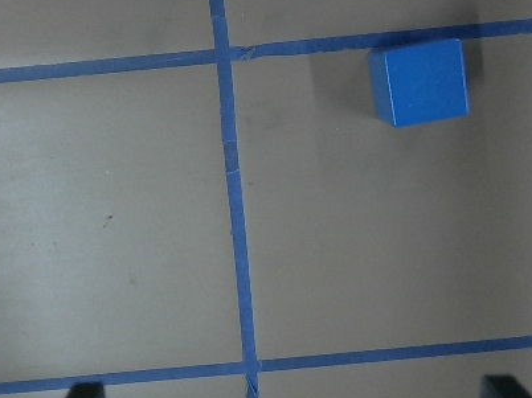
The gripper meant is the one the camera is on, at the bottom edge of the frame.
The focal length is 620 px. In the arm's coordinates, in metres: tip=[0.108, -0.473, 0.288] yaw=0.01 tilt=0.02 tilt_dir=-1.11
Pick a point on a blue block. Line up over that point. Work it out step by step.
Blue block: at (418, 81)
Going straight down, the gripper lands at: (257, 198)
Gap right in the image ≈ 0.102 m
Gap up in the image ≈ 0.082 m
Image right, in the arm's axes = (cos(yaw), sin(yaw)) = (cos(0.01), sin(0.01)) = (1.000, 0.010)
Image up, in the arm's axes = (-sin(yaw), cos(yaw)) = (-0.010, 1.000)
Move = gap right * image right + gap up * image up = 0.102 * (1.000, 0.010) + 0.082 * (-0.010, 1.000) = (0.101, 0.083) m
Target = tip + move = (0.108, -0.473) + (0.101, 0.083) = (0.209, -0.390) m
Distance to move = sqrt(0.101^2 + 0.083^2) = 0.131 m
Lined up before the move (within 0.02 m)? 0.131 >= 0.02, so no
